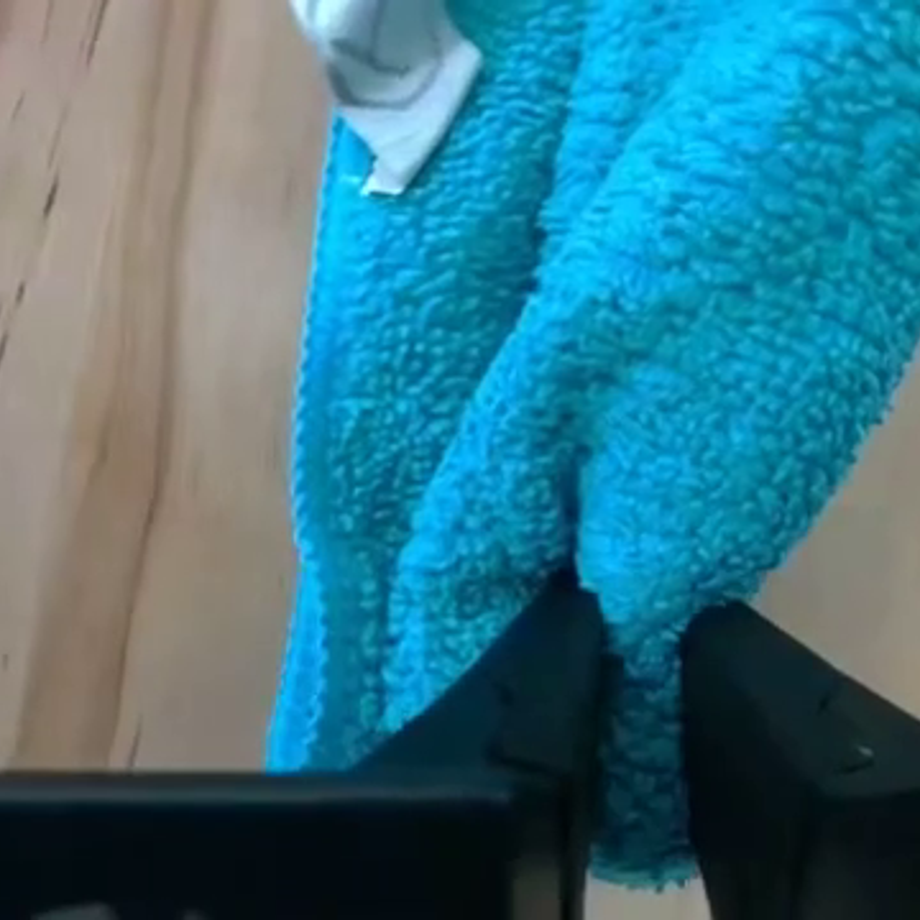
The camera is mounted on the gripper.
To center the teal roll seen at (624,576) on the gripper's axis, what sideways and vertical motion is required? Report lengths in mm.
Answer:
Just 4 millimeters to the left and 13 millimeters up.
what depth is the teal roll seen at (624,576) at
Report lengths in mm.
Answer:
Around 91 millimeters.
